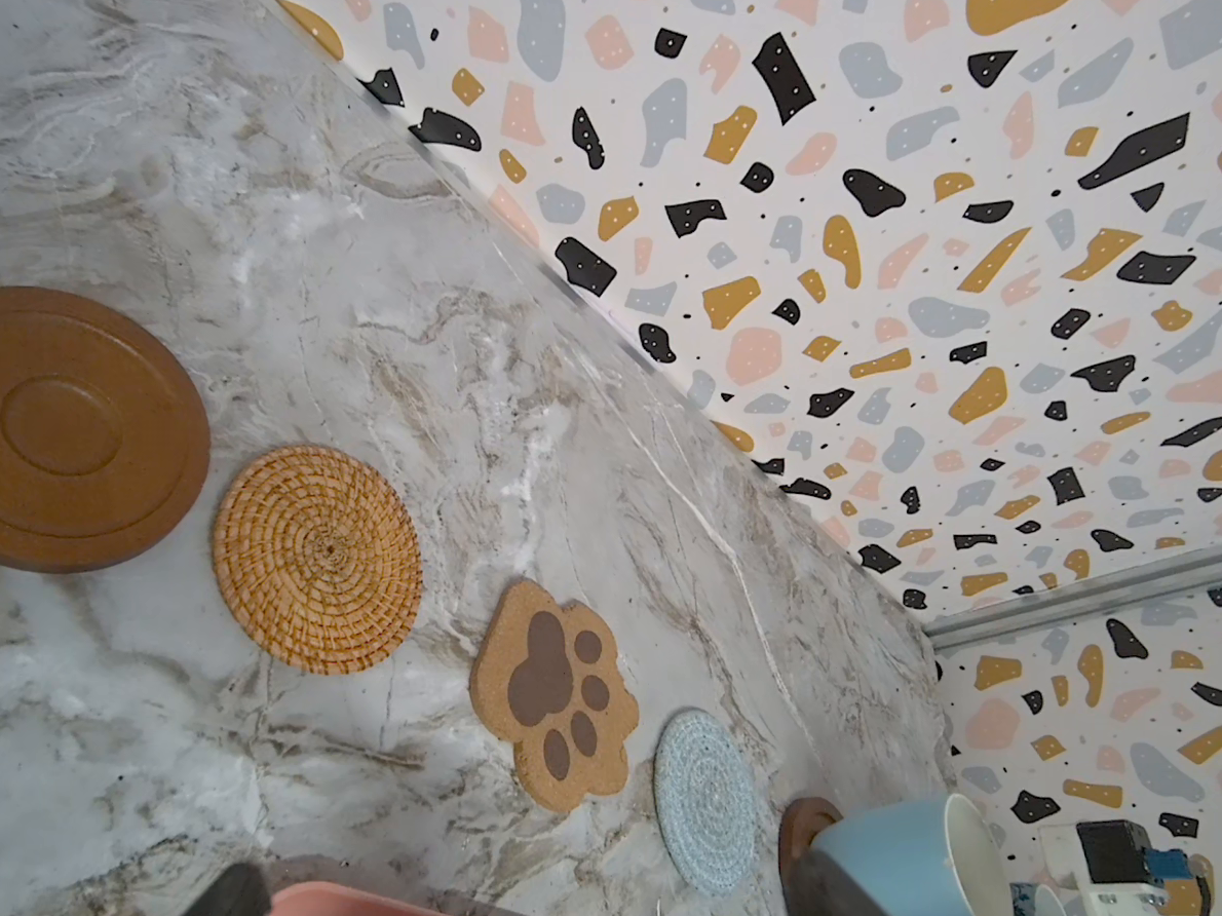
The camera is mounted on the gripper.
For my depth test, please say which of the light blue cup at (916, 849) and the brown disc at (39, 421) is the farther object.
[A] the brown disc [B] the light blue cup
[B] the light blue cup

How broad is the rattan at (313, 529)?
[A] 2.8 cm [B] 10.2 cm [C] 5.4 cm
[B] 10.2 cm

